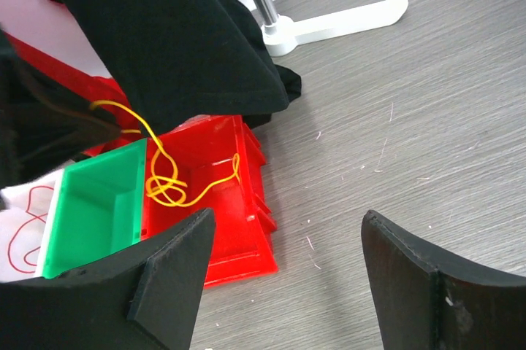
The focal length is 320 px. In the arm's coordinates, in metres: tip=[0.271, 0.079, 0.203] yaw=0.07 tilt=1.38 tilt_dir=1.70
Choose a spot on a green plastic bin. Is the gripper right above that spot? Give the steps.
Green plastic bin: pixel (98, 209)
Where the gripper would land: (350, 286)
Gap right in the image ≈ -0.314 m
Gap up in the image ≈ 0.107 m
Image right, in the arm's axes = (cos(yaw), sin(yaw)) = (cos(0.07), sin(0.07)) = (0.998, 0.070)
Image up, in the arm's axes = (-sin(yaw), cos(yaw)) = (-0.070, 0.998)
Move = gap right × image right + gap up × image up = -0.314 × (0.998, 0.070) + 0.107 × (-0.070, 0.998) = (-0.321, 0.085) m
New position = tip + move = (0.271, 0.079) + (-0.321, 0.085) = (-0.050, 0.164) m
Distance to move = √((-0.321)² + 0.085²) = 0.332 m
Lined up (within 0.02 m)? 0.332 ≥ 0.02, so no
